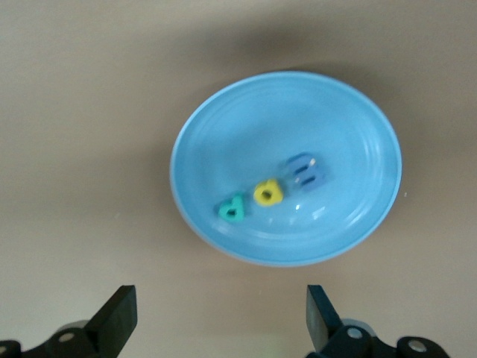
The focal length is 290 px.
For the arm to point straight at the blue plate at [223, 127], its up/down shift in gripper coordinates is 4.0 inches up.
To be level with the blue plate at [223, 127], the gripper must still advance 3.6 inches.
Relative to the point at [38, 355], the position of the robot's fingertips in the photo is higher.
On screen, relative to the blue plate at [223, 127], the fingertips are lower.
